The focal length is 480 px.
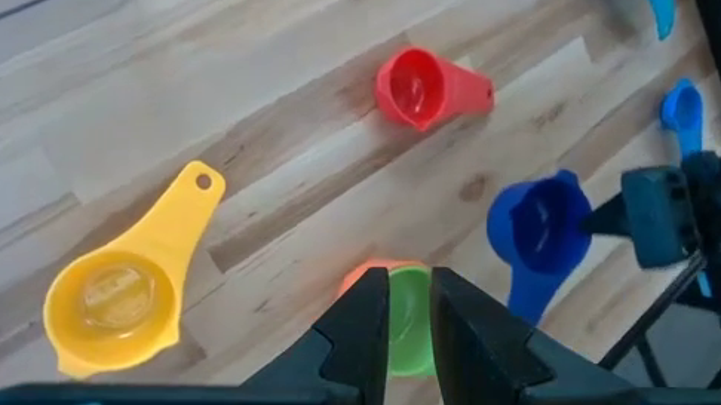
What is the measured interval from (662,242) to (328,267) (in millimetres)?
231

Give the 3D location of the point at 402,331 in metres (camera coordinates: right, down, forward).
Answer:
(0.035, 0.105, 0.391)

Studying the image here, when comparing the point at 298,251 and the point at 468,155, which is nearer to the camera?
the point at 298,251

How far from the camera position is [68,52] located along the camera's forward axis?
0.306 metres

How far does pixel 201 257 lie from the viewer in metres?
0.343

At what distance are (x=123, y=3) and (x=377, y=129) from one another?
7.90 inches

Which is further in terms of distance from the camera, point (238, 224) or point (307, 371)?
point (238, 224)

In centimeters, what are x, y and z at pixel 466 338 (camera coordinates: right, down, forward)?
(1.7, 2.2, 7.7)

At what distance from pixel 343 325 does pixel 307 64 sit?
32.4 centimetres

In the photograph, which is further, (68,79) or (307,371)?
(68,79)

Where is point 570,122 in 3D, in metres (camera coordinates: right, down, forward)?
(0.217, -0.083, 0.491)

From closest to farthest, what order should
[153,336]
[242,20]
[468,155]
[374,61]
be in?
1. [153,336]
2. [242,20]
3. [374,61]
4. [468,155]

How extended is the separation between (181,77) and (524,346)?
1.056ft

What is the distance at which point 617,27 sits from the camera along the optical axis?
0.519 m

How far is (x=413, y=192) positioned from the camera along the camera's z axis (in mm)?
414

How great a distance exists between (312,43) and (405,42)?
0.084 m

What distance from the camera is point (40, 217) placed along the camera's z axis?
11.87 inches

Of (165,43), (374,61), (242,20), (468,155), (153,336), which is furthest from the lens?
(468,155)

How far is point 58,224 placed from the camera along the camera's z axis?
0.306 meters

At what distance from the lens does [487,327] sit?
75 mm

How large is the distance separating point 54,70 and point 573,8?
0.467m

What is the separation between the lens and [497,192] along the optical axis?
0.453 m

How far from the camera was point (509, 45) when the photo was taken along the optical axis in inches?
17.91
